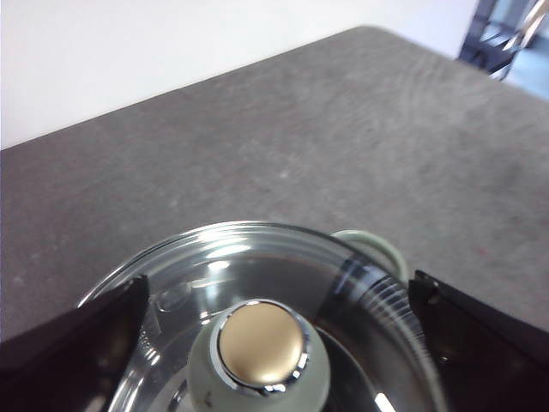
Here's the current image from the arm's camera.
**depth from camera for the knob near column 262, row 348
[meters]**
0.178 m

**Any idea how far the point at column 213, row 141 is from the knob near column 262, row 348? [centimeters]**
44.9 cm

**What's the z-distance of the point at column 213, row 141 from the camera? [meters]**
0.586 m

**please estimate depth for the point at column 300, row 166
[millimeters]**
558 mm

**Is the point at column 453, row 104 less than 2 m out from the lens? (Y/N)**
Y

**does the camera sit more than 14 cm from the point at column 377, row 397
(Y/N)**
Y

